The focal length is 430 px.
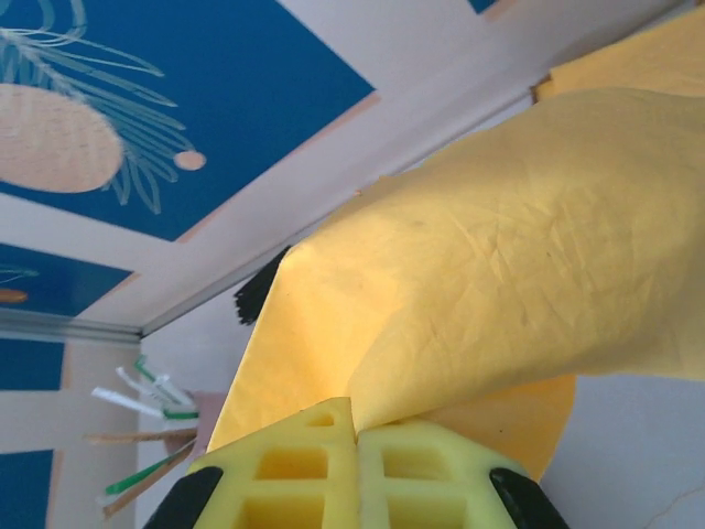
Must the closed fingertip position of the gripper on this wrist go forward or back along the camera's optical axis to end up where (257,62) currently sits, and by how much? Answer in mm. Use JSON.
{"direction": "forward", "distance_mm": 334}

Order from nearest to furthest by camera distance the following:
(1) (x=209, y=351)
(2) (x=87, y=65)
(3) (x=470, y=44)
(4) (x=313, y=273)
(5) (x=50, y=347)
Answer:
(4) (x=313, y=273)
(2) (x=87, y=65)
(3) (x=470, y=44)
(1) (x=209, y=351)
(5) (x=50, y=347)

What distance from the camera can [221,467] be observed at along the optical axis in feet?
0.208

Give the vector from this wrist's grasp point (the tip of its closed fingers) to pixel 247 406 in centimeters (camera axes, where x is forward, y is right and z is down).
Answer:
(1.5, -2.7, 0.2)

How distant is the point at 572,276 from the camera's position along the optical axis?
87 millimetres

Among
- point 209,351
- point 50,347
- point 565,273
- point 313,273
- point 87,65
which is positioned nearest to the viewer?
point 565,273

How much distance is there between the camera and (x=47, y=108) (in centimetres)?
43.5

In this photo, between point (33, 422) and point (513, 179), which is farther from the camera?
point (33, 422)

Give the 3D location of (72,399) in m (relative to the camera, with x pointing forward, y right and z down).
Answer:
(0.863, -0.560, 0.272)

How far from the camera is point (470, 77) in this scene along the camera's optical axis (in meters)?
0.490

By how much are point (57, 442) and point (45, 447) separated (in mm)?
21

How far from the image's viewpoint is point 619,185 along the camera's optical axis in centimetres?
9.4

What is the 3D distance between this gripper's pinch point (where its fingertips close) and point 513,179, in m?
0.065

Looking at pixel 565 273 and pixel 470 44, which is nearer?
pixel 565 273

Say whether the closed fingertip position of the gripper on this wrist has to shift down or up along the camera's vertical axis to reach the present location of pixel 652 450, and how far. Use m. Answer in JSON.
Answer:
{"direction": "down", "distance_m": 0.122}

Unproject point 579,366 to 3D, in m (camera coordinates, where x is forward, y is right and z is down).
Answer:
(0.087, 0.046, 0.021)

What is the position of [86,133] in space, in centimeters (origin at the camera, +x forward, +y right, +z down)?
(47.2, -29.0, -14.4)

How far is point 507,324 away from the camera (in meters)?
0.083

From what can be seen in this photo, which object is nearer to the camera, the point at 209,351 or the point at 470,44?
the point at 470,44

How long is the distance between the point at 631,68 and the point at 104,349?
1.043 metres

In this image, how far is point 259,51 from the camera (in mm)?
418

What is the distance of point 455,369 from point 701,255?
0.060m

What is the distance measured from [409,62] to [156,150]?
308mm

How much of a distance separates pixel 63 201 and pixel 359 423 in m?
0.628

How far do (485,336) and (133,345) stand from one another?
1069mm

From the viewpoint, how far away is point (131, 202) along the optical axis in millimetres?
590

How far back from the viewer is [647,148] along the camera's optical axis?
9.9cm
